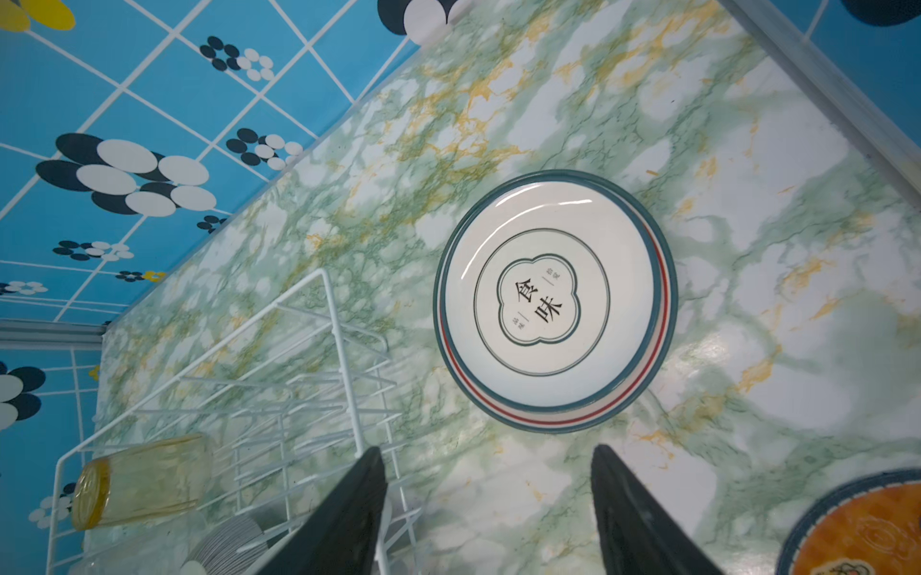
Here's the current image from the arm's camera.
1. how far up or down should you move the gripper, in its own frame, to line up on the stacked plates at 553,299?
4.6 centimetres down
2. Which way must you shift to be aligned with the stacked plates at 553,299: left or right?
Right
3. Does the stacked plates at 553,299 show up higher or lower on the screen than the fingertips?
Higher
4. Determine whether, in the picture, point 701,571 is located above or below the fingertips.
Below
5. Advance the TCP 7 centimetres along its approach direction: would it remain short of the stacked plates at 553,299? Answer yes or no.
Yes
